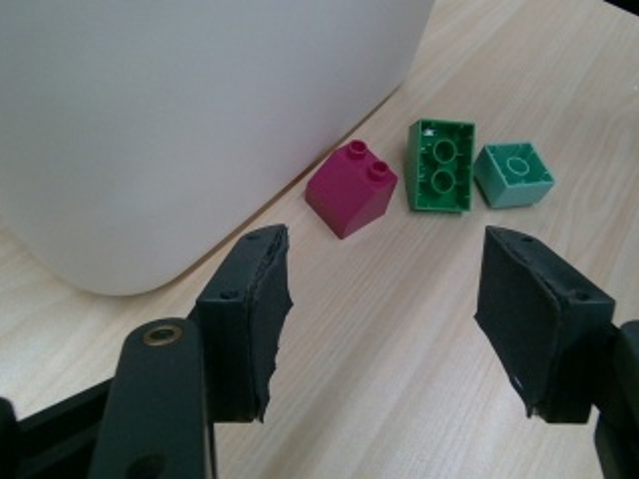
> Someone wants to drag the teal brick at [514, 174] to the magenta brick at [352, 188]. Do they drag it right or left in the picture?
left
> Is the magenta brick at [352, 188] skinnier than 1 inch?
no
> In the robot's view, is the green brick at [442, 164] narrower than 0.83 inches?
no
> Holding the camera still, in which sideways direction must the green brick at [442, 164] be moved to be centred in the image?
left
